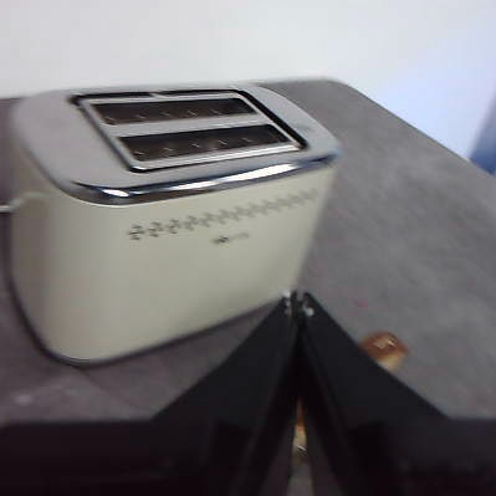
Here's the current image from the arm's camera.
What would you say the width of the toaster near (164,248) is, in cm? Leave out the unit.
24.7
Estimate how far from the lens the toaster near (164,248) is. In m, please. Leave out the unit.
0.400
